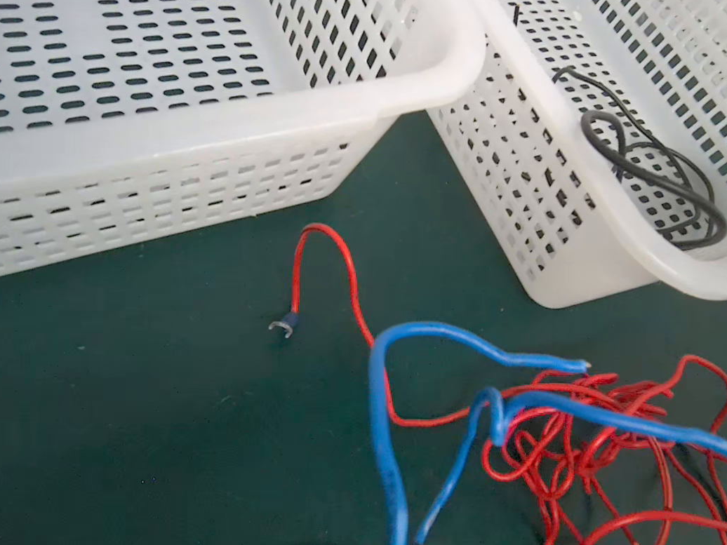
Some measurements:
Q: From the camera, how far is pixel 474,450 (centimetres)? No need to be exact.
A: 22 centimetres
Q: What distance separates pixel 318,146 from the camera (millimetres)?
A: 189 millimetres
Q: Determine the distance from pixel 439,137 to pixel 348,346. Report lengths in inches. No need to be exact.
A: 6 inches
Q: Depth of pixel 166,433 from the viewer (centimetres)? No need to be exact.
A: 19 centimetres
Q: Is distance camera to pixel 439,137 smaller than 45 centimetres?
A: Yes
